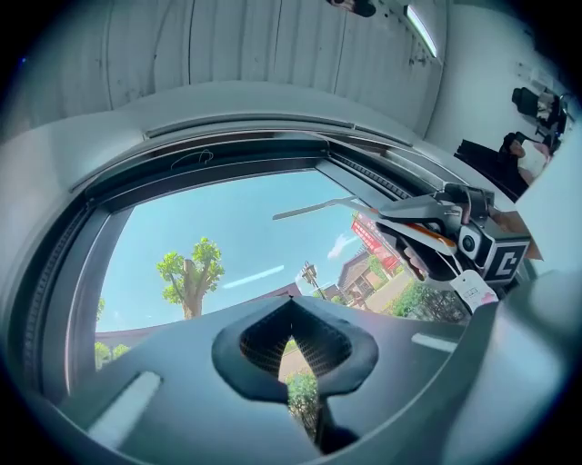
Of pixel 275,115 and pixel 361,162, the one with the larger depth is pixel 275,115.
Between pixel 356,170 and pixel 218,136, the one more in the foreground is pixel 218,136.
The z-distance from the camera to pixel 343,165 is 37 centimeters.
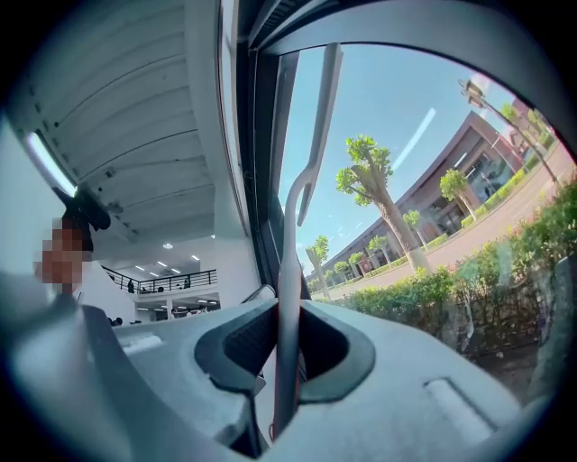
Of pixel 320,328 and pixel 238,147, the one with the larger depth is pixel 238,147.
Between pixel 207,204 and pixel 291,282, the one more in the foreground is pixel 291,282.
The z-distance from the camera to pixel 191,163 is 115 centimeters.
